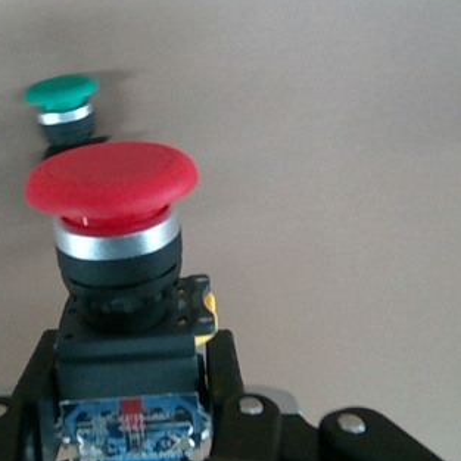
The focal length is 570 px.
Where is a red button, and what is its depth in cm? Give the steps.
Location: (109, 189)
Edges: (27, 199), (197, 178)
Apparent span = √((197 − 27)² + (199 − 178)²) = 171 px
Actual span ≈ 4.0 cm
Distance = focal length × actual span / apparent span = 570 × 4.0 / 171 = 13.3 cm
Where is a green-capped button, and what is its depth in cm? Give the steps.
Location: (64, 93)
Edges: (27, 93), (93, 93)
Apparent span = 93 − 27 = 66 px
Actual span ≈ 3.6 cm
Distance = focal length × actual span / apparent span = 570 × 3.6 / 66 = 31.1 cm
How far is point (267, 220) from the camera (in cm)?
35.2
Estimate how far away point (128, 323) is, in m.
0.13
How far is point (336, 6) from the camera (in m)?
0.31
